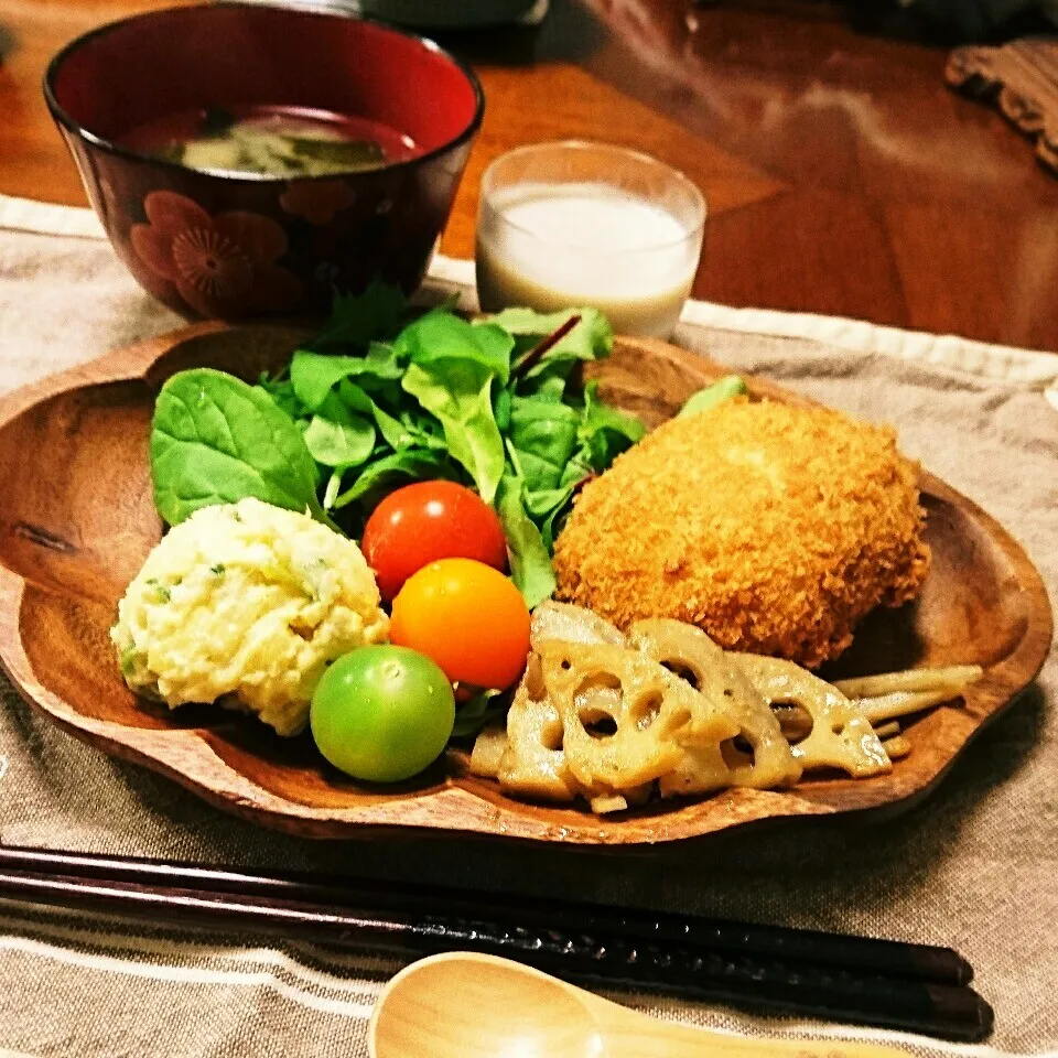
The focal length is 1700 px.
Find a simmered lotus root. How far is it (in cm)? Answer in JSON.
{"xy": [662, 718], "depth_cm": 31.1}
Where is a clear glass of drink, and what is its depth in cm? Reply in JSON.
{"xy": [590, 234], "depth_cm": 44.8}
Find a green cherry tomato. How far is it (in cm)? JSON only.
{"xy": [382, 713], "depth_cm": 30.7}
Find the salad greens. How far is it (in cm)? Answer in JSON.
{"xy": [402, 422], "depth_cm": 38.8}
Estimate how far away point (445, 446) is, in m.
0.382
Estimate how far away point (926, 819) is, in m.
0.339
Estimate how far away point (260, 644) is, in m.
0.317
